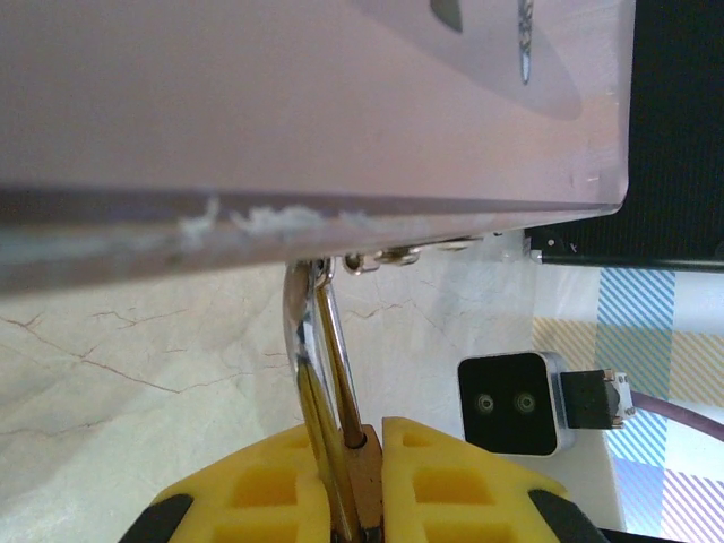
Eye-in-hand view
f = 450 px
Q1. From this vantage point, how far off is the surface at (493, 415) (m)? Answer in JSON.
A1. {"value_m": 0.190}

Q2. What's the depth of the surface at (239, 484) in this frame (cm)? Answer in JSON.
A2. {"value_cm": 6.8}

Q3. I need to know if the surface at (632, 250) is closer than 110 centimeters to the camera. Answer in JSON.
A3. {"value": true}

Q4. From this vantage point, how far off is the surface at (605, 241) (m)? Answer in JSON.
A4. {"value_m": 0.467}

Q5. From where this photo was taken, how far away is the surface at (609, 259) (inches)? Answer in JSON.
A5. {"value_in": 18.4}

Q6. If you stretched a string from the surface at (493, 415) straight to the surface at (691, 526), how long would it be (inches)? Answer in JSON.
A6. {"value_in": 21.8}

